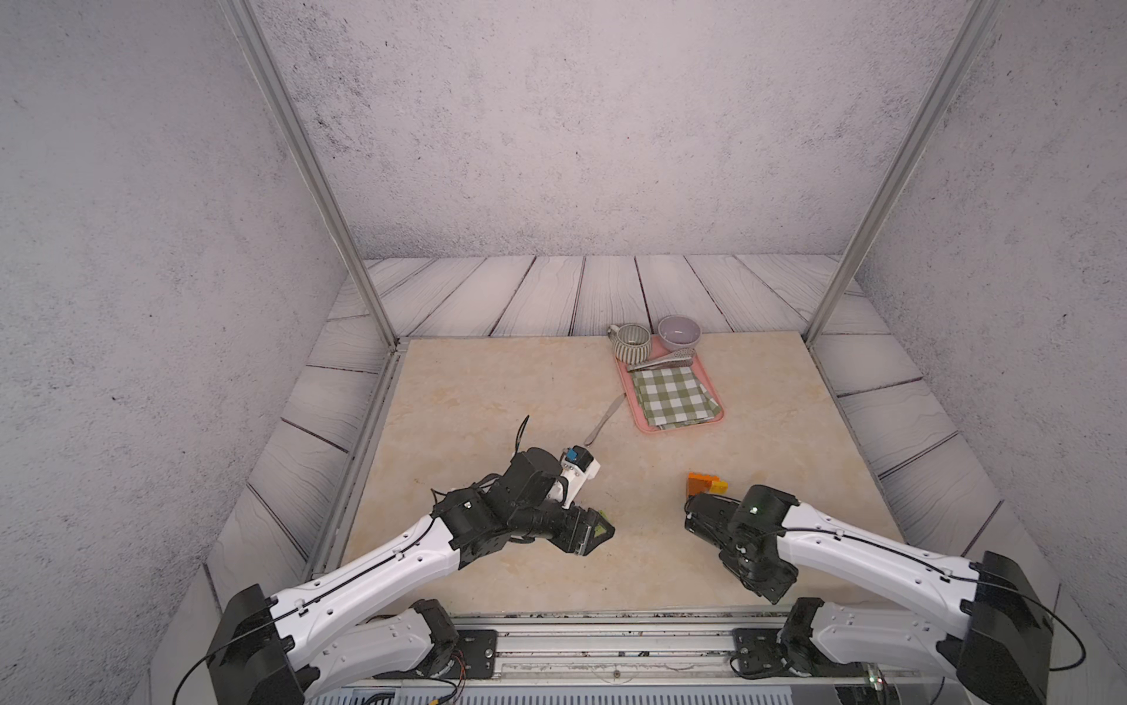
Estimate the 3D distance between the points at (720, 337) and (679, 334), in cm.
13.3
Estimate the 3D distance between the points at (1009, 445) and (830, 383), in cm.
49.7
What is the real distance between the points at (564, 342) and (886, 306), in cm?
76.3
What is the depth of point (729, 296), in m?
1.182
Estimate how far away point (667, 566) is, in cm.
84.4
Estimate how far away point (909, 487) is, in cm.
91.1
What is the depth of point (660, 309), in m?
1.208
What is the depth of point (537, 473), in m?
0.570
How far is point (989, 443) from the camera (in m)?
0.734
